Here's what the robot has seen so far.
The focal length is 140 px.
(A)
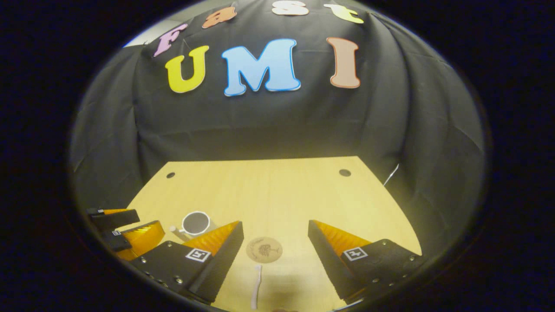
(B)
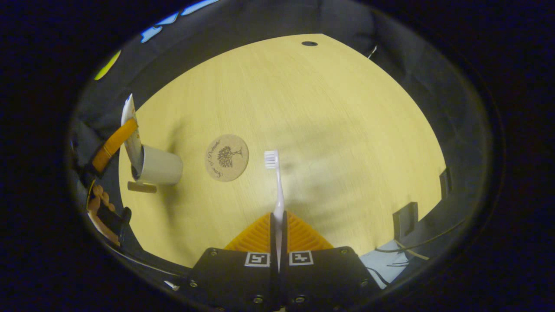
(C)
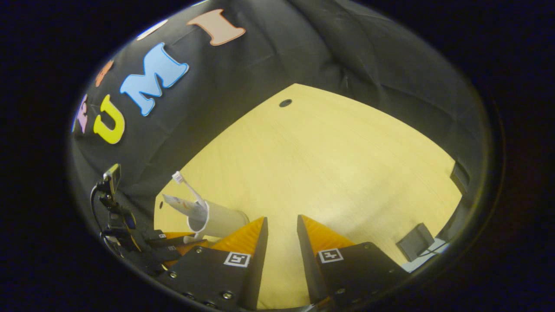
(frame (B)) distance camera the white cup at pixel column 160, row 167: 0.205 m
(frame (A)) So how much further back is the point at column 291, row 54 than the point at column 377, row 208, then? 0.083 m
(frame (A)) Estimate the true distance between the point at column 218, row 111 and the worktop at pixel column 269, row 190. 0.482 m
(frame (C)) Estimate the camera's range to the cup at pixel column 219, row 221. 0.226 m
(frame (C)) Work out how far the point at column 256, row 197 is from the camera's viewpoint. 0.336 m
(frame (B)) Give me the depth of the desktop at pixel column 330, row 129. 0.237 m
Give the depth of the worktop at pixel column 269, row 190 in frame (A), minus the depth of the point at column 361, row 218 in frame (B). 0.315 m
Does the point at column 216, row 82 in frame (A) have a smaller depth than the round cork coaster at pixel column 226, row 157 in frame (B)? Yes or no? no
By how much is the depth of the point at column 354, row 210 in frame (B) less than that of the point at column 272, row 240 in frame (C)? 0.053 m
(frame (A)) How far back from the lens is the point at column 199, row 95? 0.550 m
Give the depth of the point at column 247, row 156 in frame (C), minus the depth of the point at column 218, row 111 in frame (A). -0.155 m
